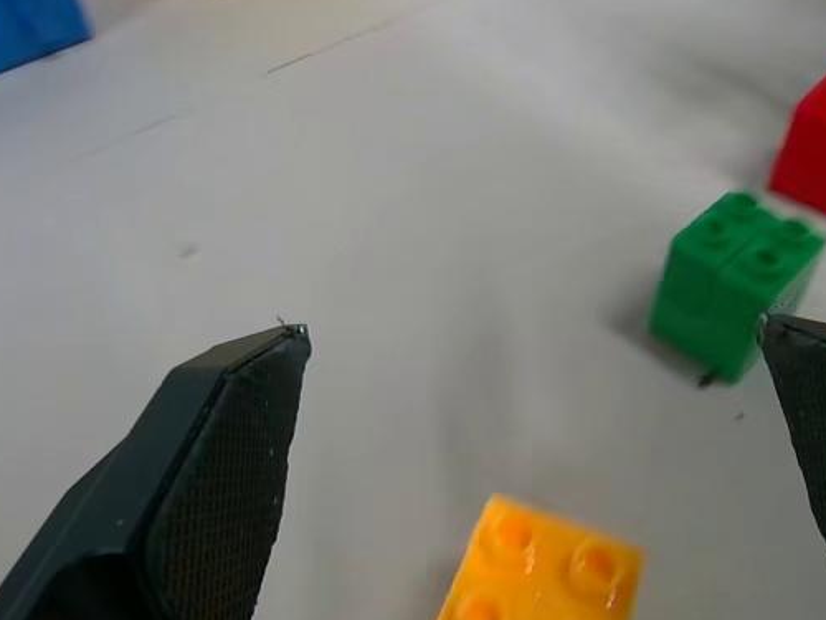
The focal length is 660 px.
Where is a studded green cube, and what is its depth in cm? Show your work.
Pixel: (740, 265)
Edge pixels: (684, 351), (772, 214)
Size in pixels = √((772 − 684)² + (351 − 214)²) = 163 px
Physical size ≈ 4.3 cm
Distance from the camera = focal length × physical size ÷ size in pixels = 660 × 4.3 ÷ 163 = 17.4 cm
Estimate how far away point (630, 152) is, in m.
0.26
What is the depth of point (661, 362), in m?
0.19
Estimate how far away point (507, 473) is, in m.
0.16
